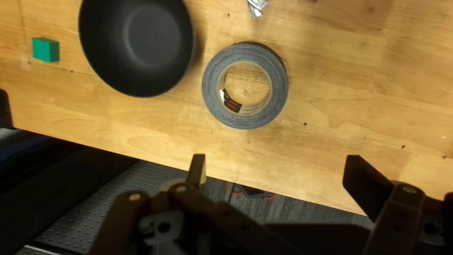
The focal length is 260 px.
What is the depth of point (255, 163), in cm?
48.0
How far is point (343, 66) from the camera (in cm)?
39.0
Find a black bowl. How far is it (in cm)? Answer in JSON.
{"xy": [134, 45], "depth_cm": 42.6}
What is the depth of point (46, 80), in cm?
49.0
